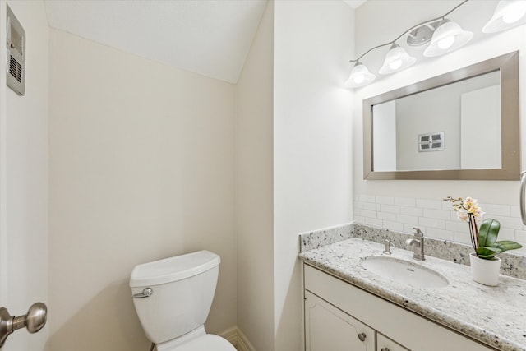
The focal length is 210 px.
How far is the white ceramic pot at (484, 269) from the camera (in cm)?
87.1
